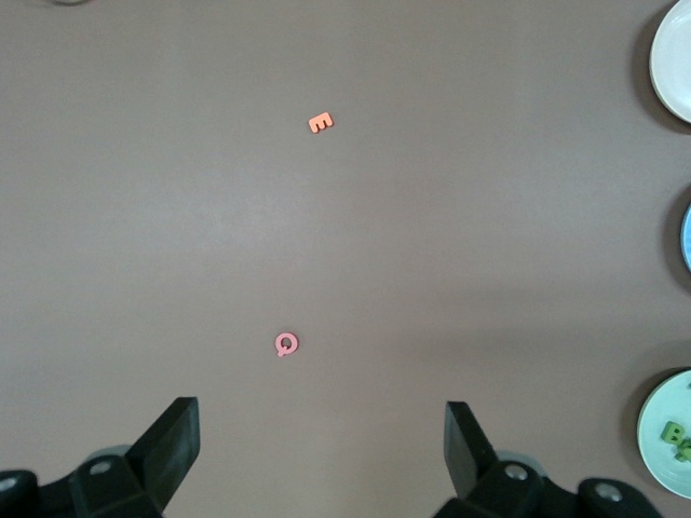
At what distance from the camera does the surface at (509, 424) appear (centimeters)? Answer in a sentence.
From the viewpoint of this photo, the surface at (509, 424) is 63 cm away.

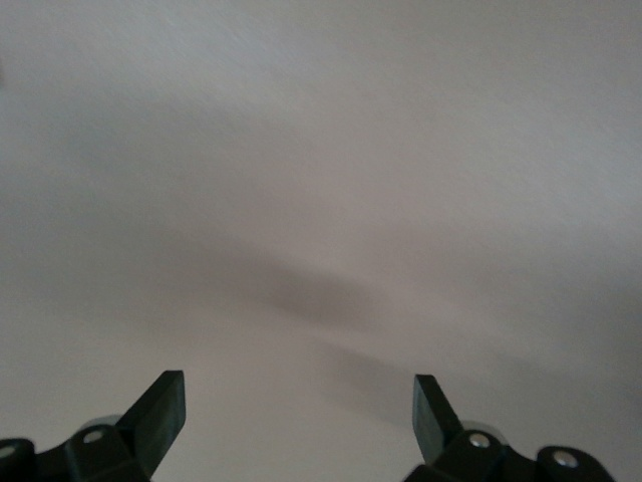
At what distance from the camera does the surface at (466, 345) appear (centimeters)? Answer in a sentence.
From the viewpoint of this photo, the surface at (466, 345) is 22 cm away.

